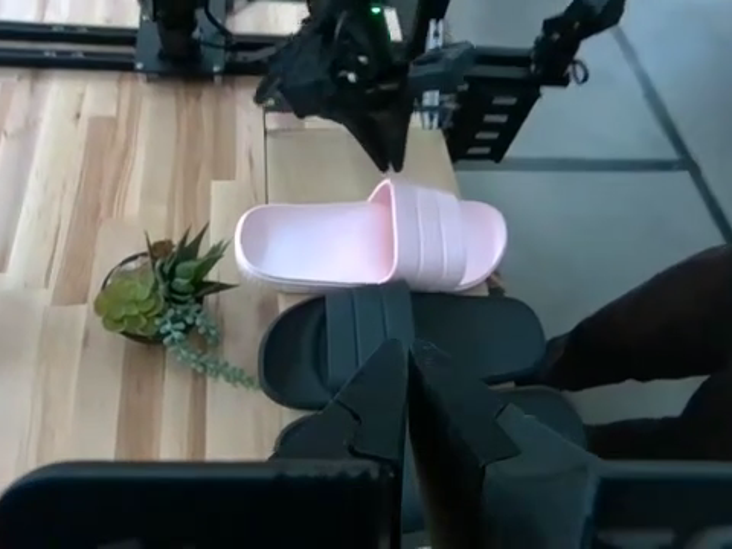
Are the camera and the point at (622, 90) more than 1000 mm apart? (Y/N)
Y
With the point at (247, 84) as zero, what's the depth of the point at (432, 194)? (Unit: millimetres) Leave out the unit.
-333
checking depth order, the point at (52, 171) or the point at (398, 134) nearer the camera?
point at (398, 134)
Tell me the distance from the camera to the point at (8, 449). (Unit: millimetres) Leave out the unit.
478
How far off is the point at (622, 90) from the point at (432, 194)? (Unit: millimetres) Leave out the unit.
2489
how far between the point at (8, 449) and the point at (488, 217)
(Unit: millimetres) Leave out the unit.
511
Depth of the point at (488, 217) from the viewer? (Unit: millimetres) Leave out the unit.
444
